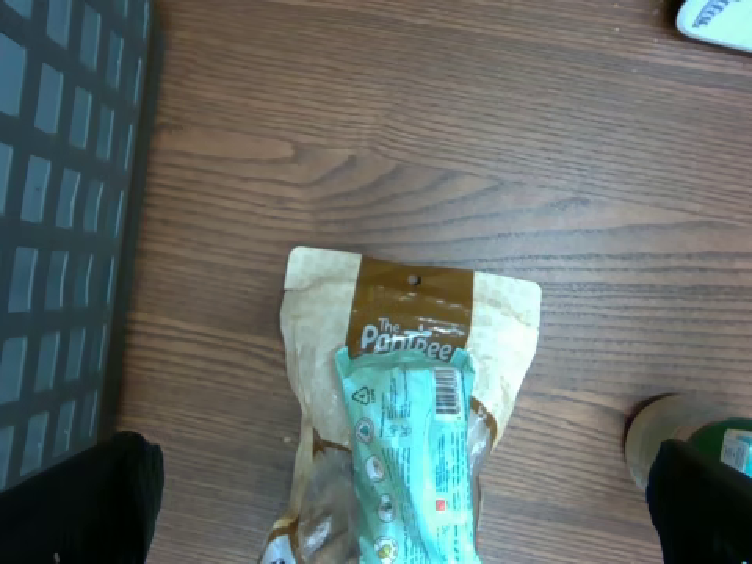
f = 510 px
- Do the gripper's fingertips sit within 12 inches of the brown snack bag at pixel column 372, row 306, measured in a straight line? Answer yes or no.
- yes
- Is 3.3 inches of forward travel enough to carry the fingertips beyond the point where they line up with the teal packet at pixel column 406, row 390? Answer yes or no.
- no
